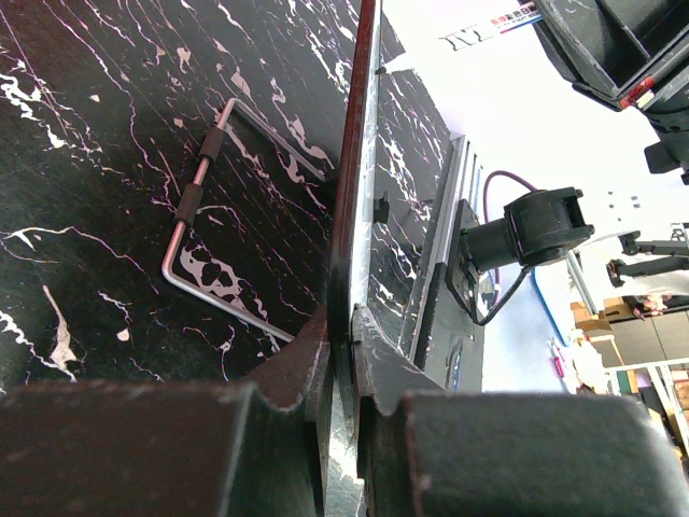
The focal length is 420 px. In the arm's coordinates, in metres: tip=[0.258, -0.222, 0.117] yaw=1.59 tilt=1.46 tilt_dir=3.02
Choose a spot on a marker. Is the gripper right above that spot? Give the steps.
Marker: pixel (491, 31)
Going straight down, the gripper lands at: (175, 369)
Error right in the image: about 0.049 m
Error up in the image: about 0.168 m
Image right, in the arm's axes = (cos(yaw), sin(yaw)) = (cos(1.59), sin(1.59)) = (-0.019, 1.000)
Image up, in the arm's axes = (-sin(yaw), cos(yaw)) = (-1.000, -0.019)
Move = error right * image right + error up * image up = 0.049 * (-0.019, 1.000) + 0.168 * (-1.000, -0.019) = (-0.169, 0.046) m
Goal = tip + move = (0.258, -0.222) + (-0.169, 0.046) = (0.089, -0.176) m
Distance to move = sqrt((-0.169)^2 + 0.046^2) = 0.175 m
Lined up (within 0.02 m)? 0.175 >= 0.02, so no
